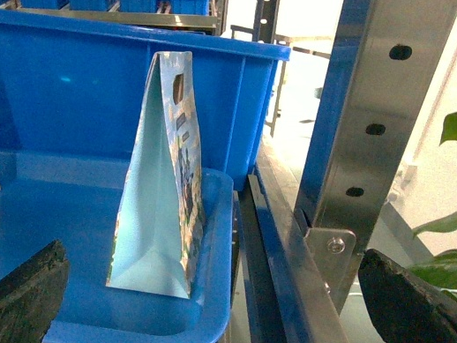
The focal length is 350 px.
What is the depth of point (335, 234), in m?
0.296
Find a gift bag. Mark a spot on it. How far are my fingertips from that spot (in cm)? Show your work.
Where the fingertips would meet: at (214, 254), depth: about 10.1 cm
Gift bag: at (159, 229), depth: about 26.5 cm
Forward = object depth - fingertip depth = 26.5 - 10.1 = 16.4 cm
Right of the fingertips: about -2.7 cm
Down from the fingertips: about 1.9 cm
Distance = sqrt(forward^2 + right^2 + down^2) = sqrt(16.4^2 + (-2.7)^2 + 1.9^2) = 16.7 cm
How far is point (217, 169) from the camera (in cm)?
41.6
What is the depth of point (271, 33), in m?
0.832
